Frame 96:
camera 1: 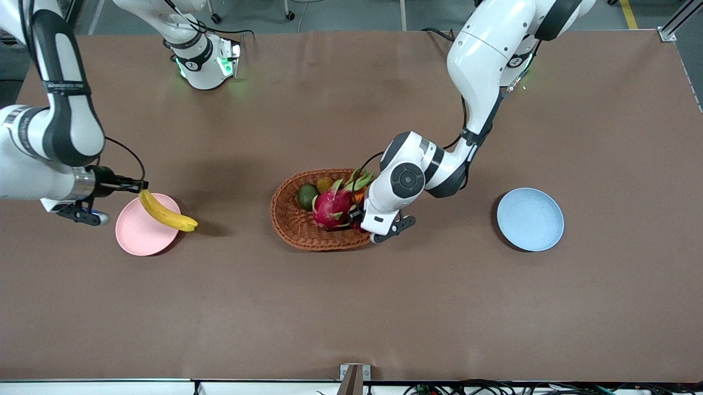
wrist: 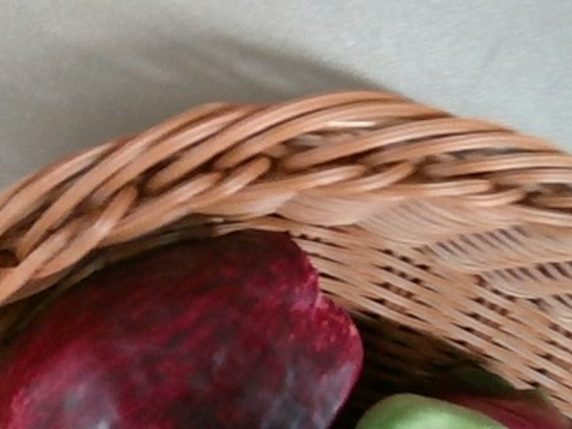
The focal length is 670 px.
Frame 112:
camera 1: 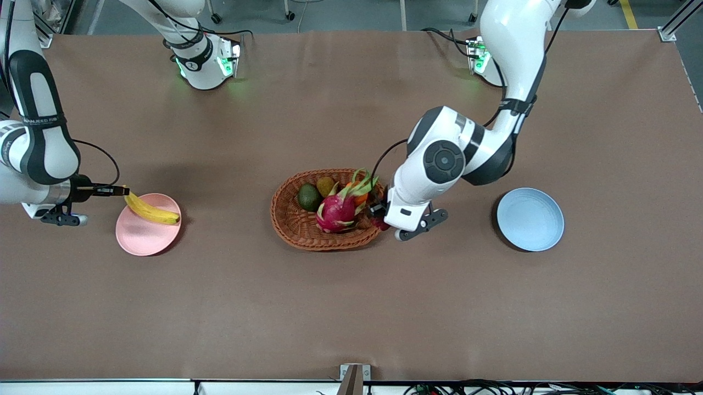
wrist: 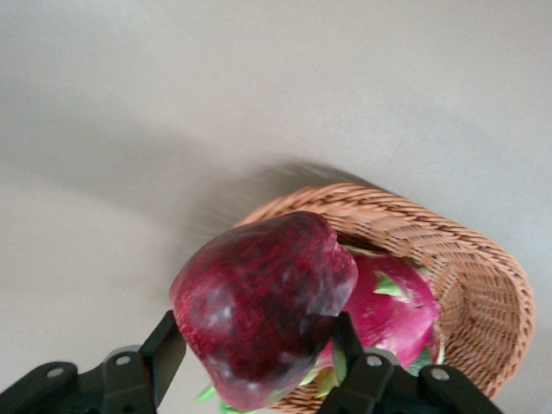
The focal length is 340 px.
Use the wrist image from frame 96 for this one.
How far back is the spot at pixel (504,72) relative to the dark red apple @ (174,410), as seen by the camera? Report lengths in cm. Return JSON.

{"result_cm": 8.3}

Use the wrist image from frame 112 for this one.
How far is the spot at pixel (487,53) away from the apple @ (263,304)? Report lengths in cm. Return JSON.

{"result_cm": 31.8}

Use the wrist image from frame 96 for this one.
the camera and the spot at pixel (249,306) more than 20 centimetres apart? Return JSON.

{"result": false}

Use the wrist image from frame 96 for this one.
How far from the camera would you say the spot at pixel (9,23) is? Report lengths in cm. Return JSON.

{"result_cm": 16.2}

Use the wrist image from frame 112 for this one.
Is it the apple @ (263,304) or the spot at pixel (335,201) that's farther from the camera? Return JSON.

{"result": "spot at pixel (335,201)"}

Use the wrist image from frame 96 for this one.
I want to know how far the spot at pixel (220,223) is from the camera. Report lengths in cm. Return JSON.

{"result_cm": 15.2}

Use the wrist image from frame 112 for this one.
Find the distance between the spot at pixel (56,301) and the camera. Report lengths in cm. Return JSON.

{"result_cm": 33.2}

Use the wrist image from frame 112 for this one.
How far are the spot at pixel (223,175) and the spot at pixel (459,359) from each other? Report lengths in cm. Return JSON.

{"result_cm": 33.4}

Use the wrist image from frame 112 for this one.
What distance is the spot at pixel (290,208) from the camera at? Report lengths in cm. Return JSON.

{"result_cm": 25.7}

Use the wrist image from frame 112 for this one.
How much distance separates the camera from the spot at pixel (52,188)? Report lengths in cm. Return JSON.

{"result_cm": 29.6}

